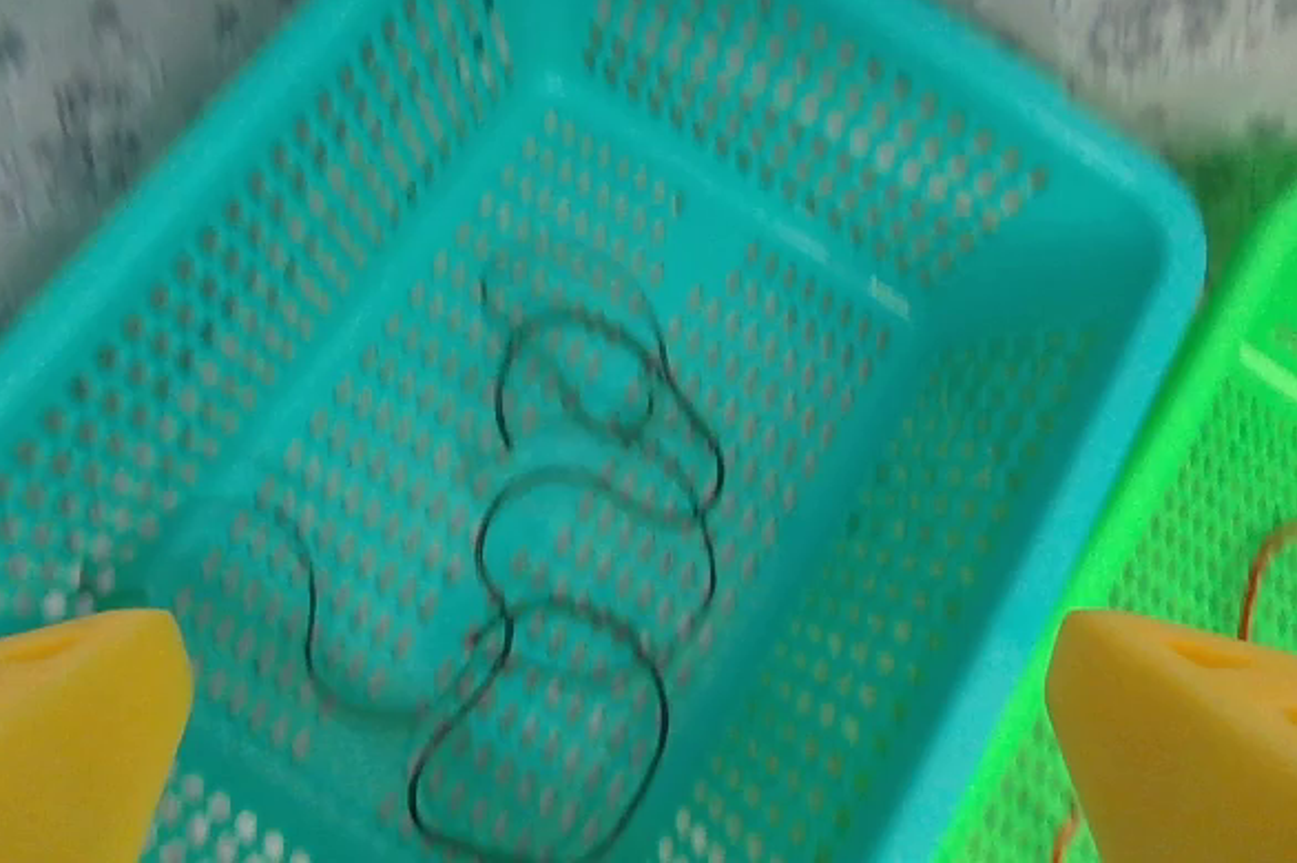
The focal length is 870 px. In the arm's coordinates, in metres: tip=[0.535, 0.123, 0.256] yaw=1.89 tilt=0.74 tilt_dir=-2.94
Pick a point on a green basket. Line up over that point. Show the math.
Green basket: pixel (1209, 481)
Going straight down, the gripper lands at: (549, 609)
Offset right in the picture: about 0.262 m
Offset up in the picture: about 0.048 m
Picture right, in the arm's axes = (cos(yaw), sin(yaw)) = (cos(1.89), sin(1.89)) = (-0.314, 0.949)
Picture up, in the arm's axes = (-sin(yaw), cos(yaw)) = (-0.949, -0.314)
Move = offset right * picture right + offset up * picture up = 0.262 * (-0.314, 0.949) + 0.048 * (-0.949, -0.314) = (-0.128, 0.234) m
Target = tip + move = (0.535, 0.123) + (-0.128, 0.234) = (0.407, 0.357) m
Distance to move = sqrt((-0.128)^2 + 0.234^2) = 0.267 m
Lined up already (within 0.02 m)? 0.267 >= 0.02, so no
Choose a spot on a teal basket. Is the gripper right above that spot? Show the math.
Teal basket: pixel (596, 89)
Going straight down, the gripper lands at: (549, 609)
Offset right in the picture: about 0.015 m
Offset up in the picture: about 0.204 m
Picture right, in the arm's axes = (cos(yaw), sin(yaw)) = (cos(1.89), sin(1.89)) = (-0.314, 0.949)
Picture up, in the arm's axes = (-sin(yaw), cos(yaw)) = (-0.949, -0.314)
Move = offset right * picture right + offset up * picture up = 0.015 * (-0.314, 0.949) + 0.204 * (-0.949, -0.314) = (-0.198, -0.050) m
Target = tip + move = (0.535, 0.123) + (-0.198, -0.050) = (0.337, 0.073) m
Distance to move = sqrt((-0.198)^2 + (-0.050)^2) = 0.204 m
Lined up (within 0.02 m)? 0.204 >= 0.02, so no
